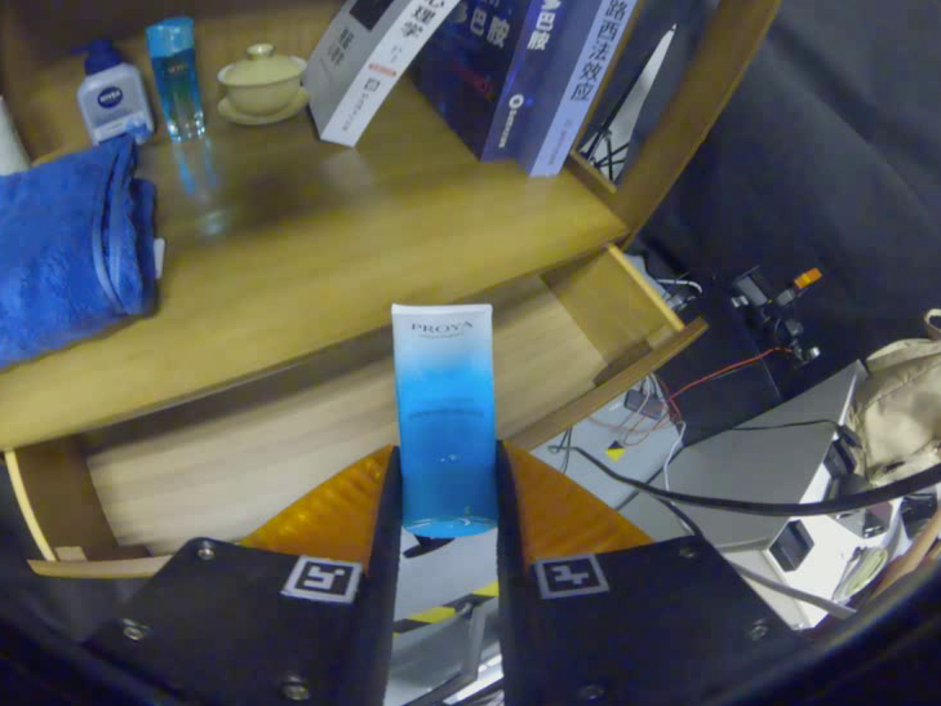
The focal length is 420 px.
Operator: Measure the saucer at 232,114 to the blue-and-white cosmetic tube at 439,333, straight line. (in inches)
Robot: 13.1in
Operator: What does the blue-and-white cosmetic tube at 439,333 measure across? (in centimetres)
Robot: 3.5cm
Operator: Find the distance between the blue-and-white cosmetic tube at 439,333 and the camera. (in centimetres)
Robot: 16.4cm
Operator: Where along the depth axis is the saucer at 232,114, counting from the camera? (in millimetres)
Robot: 324mm
